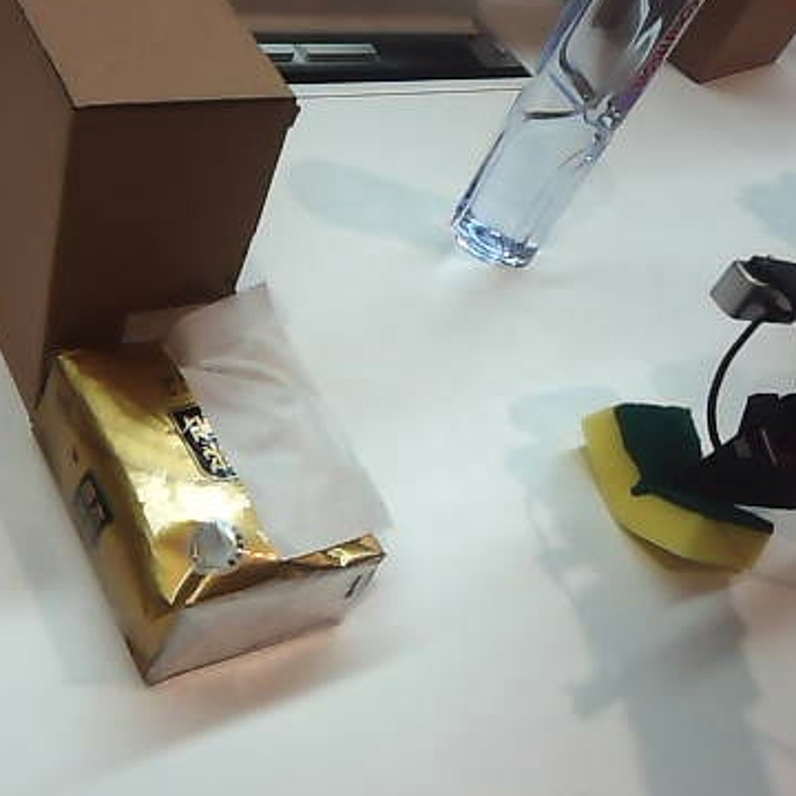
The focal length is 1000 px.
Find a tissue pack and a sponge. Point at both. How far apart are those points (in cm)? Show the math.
Tissue pack: at (200, 587), depth ≈ 37.5 cm
Sponge: at (642, 447), depth ≈ 54.0 cm
Difference in the image plane ≈ 23.1 cm
Depth difference = 54.0 - 37.5 = 16.5 cm
Straight-line distance = √(difference in the image plane² + depth difference²) = √(23.1² + 16.5²) = 28.4 cm
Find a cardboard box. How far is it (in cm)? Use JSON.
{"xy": [96, 118], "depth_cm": 34.8}
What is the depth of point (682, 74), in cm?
95.7
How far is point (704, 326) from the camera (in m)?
0.69
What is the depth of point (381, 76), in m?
0.78
